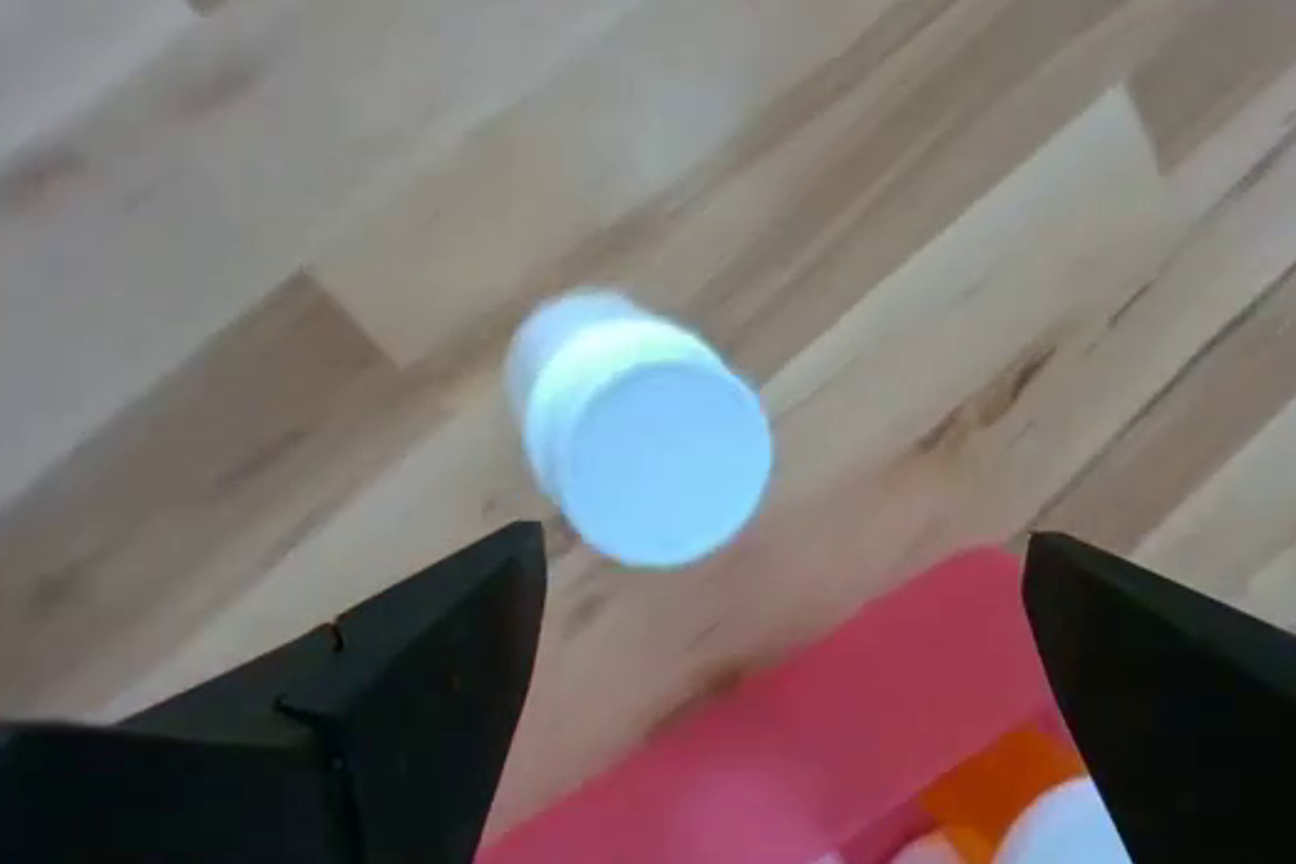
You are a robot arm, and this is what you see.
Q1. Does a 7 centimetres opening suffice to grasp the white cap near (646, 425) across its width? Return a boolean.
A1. True

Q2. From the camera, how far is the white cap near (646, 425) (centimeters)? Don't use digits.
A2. Thirteen centimetres

